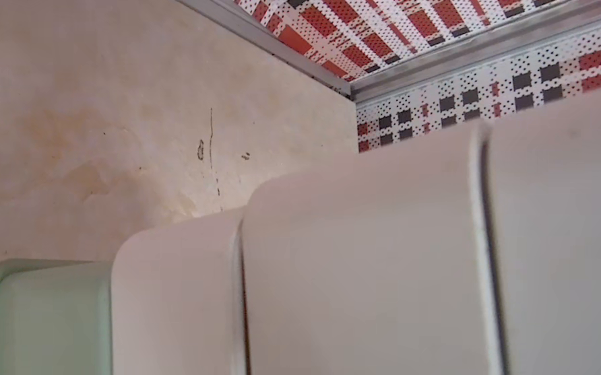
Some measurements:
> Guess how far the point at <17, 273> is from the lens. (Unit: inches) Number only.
7.6
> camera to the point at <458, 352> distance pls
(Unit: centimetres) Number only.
8.3
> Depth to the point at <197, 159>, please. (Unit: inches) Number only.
18.7
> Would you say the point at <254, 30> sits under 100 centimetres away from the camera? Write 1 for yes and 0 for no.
1
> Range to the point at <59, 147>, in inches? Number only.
13.4
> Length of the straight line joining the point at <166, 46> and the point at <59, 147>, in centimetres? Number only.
16.9
